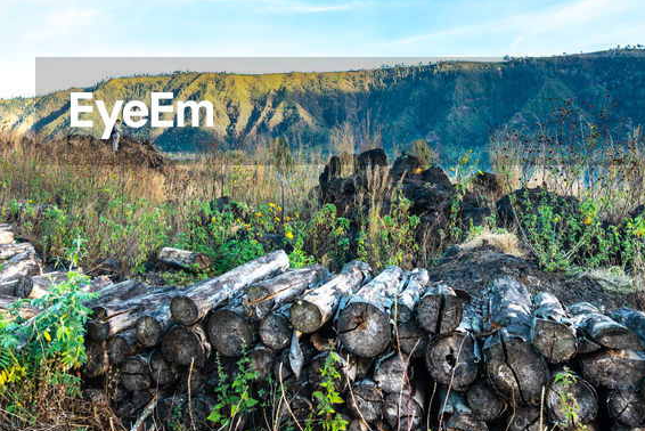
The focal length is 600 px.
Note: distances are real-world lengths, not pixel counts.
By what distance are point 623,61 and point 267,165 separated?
240ft

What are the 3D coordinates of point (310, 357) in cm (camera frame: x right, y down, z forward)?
(-9, 72, 336)

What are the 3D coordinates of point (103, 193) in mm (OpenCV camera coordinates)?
(-3301, -347, 8664)

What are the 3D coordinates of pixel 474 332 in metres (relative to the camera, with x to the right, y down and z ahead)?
(0.74, 0.55, 3.28)

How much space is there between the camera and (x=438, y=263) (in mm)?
6416

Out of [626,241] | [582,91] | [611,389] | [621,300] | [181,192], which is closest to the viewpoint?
[611,389]

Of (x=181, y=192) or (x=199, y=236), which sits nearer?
(x=199, y=236)

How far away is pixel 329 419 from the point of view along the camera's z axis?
3277 millimetres

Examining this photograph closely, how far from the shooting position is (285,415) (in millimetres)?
3312

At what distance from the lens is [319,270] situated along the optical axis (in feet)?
13.4

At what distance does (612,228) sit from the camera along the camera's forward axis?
6.30m

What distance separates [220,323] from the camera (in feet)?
11.4

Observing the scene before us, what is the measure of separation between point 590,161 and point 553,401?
5.82m

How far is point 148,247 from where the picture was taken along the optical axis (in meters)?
6.40

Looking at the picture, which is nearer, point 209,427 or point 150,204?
point 209,427

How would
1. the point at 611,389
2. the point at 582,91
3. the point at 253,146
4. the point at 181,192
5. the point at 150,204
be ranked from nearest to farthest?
the point at 611,389, the point at 150,204, the point at 181,192, the point at 253,146, the point at 582,91

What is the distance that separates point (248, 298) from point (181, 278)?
2.74 metres

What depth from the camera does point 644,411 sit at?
300 cm

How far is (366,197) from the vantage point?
8785mm

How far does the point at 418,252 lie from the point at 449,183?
2.88m

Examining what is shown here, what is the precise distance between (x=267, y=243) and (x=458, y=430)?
13.1ft

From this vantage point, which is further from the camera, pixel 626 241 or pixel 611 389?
pixel 626 241

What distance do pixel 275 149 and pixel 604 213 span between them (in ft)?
23.8
